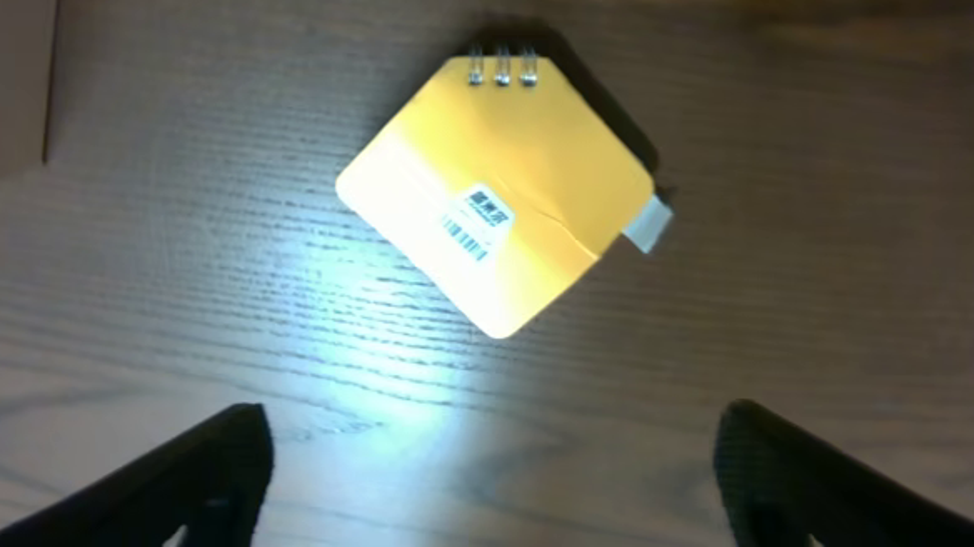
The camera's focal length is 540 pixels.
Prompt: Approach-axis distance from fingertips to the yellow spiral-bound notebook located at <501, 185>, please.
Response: Approx. 0.093 m.

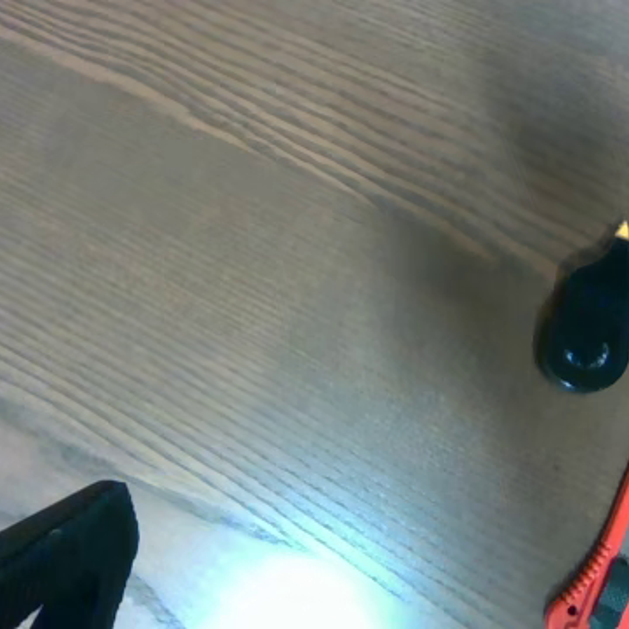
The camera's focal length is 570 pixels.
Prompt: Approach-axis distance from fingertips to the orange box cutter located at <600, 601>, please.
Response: Approx. 0.114 m.

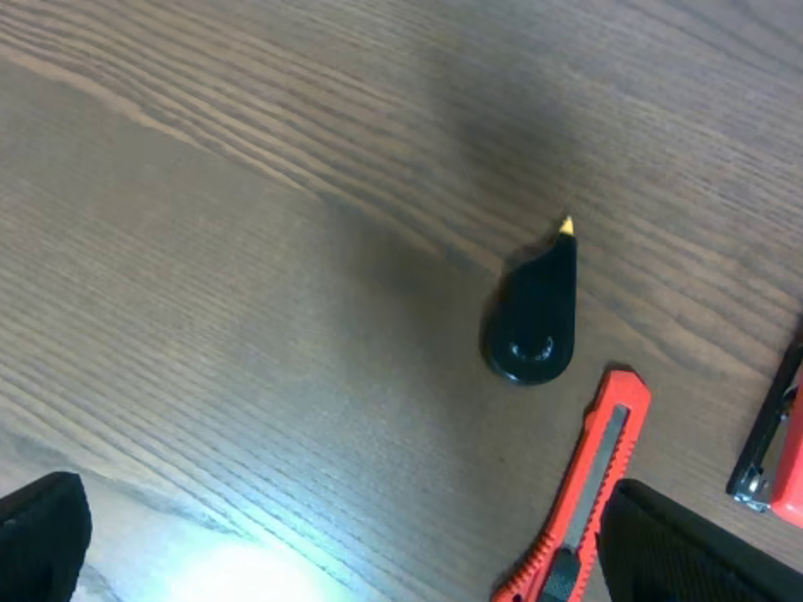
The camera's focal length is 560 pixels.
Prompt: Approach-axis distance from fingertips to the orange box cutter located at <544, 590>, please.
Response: Approx. 0.113 m.

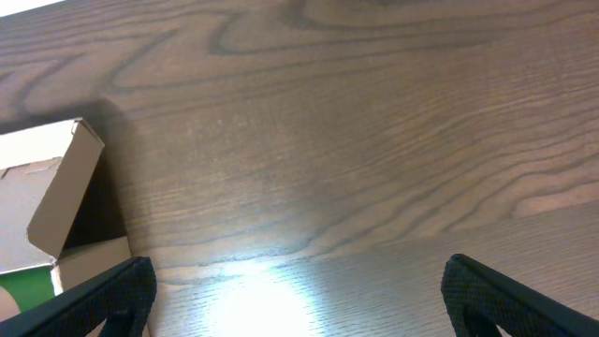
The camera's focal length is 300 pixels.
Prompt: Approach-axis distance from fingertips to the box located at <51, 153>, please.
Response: Approx. 0.220 m.

